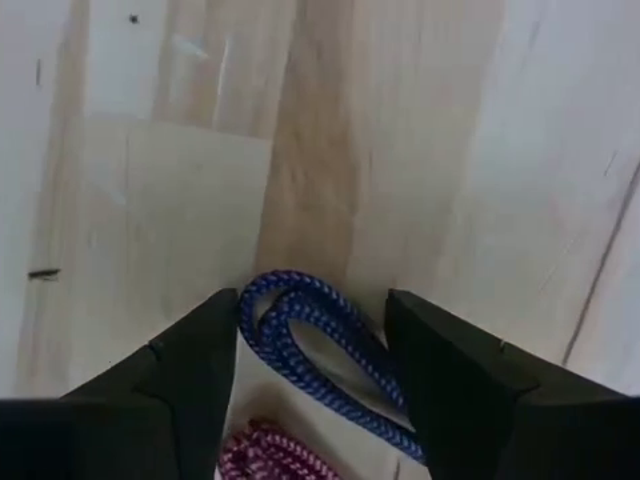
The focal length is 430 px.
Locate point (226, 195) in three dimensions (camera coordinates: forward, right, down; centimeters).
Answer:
(10.0, -2.2, -1.0)

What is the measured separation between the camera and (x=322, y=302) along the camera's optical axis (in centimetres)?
10.3

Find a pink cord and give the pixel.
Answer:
[275, 452]

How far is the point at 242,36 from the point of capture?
0.092 meters

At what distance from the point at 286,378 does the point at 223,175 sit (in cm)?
5.1

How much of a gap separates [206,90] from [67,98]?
32mm

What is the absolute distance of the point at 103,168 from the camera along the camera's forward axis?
9.7 cm

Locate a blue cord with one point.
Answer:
(314, 332)

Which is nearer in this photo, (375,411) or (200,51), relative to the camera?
(200,51)

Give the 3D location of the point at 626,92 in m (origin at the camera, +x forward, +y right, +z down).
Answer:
(0.099, 0.065, -0.031)

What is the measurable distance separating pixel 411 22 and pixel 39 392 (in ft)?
0.426

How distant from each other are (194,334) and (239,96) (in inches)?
2.04

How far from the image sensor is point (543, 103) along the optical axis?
9.8cm

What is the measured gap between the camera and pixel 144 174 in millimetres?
98

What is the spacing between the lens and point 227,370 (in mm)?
89

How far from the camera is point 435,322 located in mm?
88

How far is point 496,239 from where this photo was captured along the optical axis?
0.106 meters
